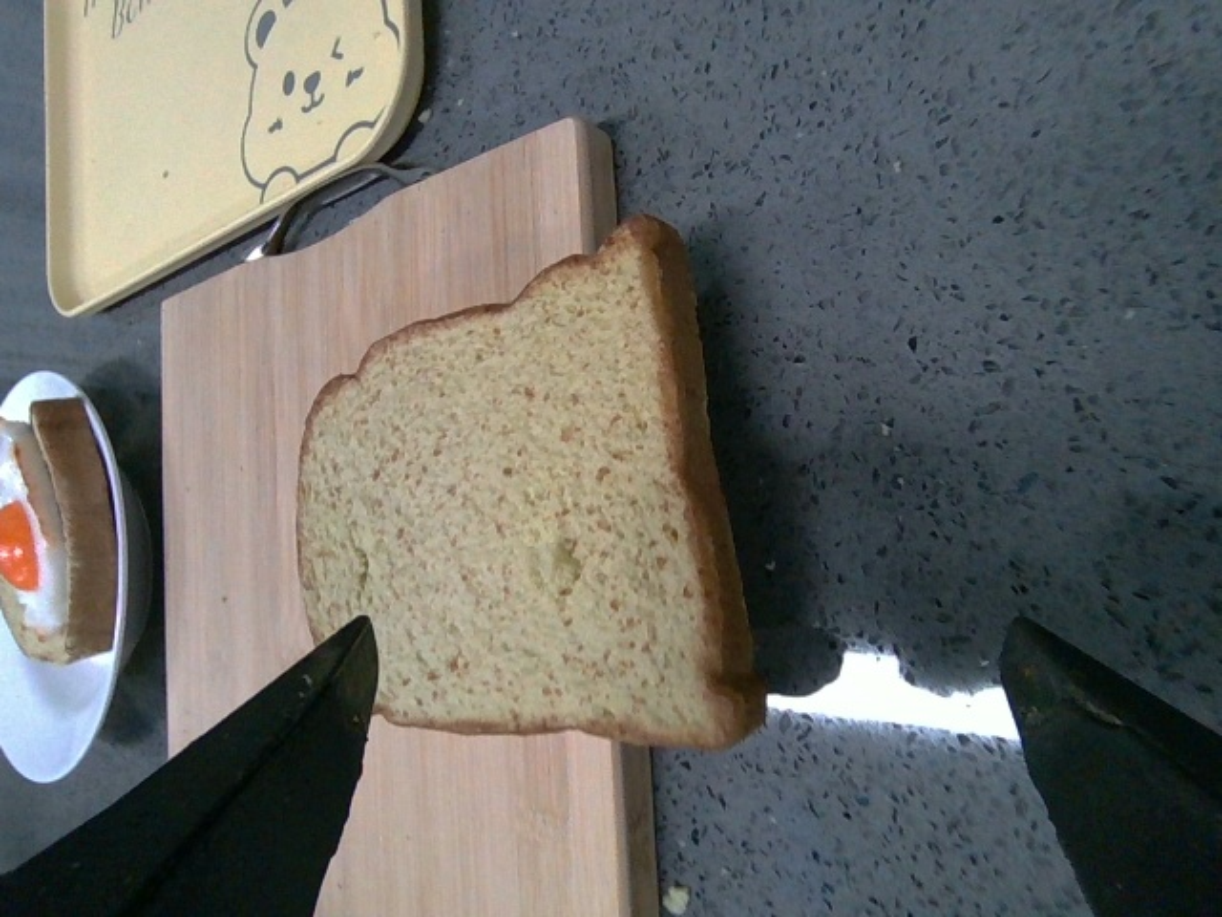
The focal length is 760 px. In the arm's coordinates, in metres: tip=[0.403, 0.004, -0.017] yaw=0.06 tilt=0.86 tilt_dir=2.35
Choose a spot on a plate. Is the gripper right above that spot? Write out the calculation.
Plate: pixel (52, 705)
Spot straight below the gripper: (870, 598)
Gap right in the image ~ -0.401 m
Gap up in the image ~ -0.079 m
Image right, in the arm's axes = (cos(yaw), sin(yaw)) = (cos(0.06), sin(0.06)) = (0.998, 0.060)
Image up, in the arm's axes = (-sin(yaw), cos(yaw)) = (-0.060, 0.998)
Move = gap right * image right + gap up * image up = -0.401 * (0.998, 0.060) + (-0.079) * (-0.060, 0.998) = (-0.395, -0.103) m
New position = tip + move = (0.403, 0.004) + (-0.395, -0.103) = (0.008, -0.099) m
Length of the move = sqrt((-0.395)**2 + (-0.103)**2) = 0.408 m
Lined up (within 0.02 m)? 0.408 >= 0.02, so no
